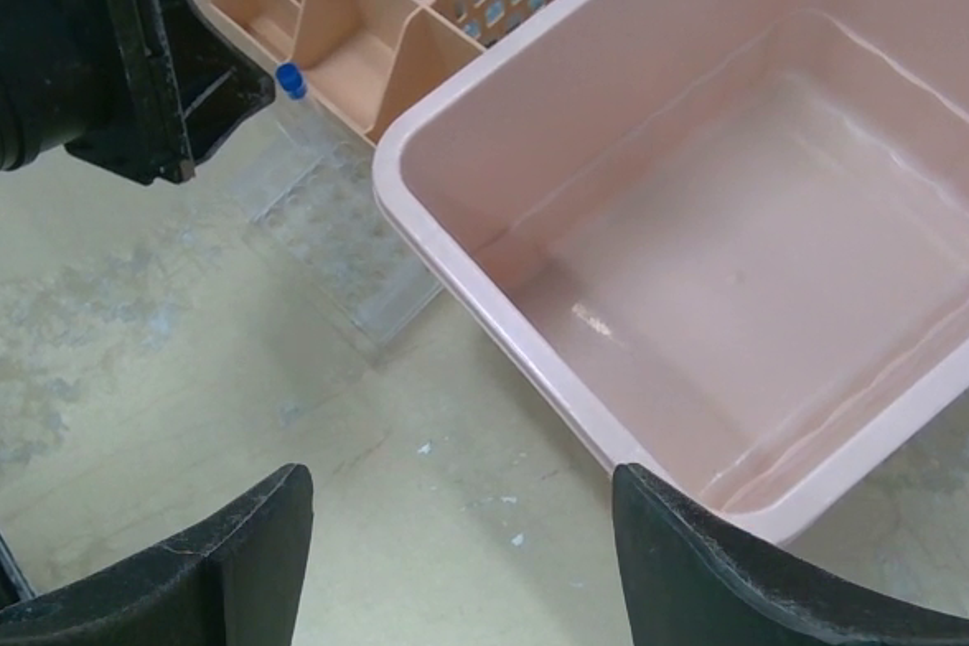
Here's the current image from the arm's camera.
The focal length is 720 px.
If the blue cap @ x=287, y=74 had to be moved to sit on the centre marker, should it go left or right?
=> right
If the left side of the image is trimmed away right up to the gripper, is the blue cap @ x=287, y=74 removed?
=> yes
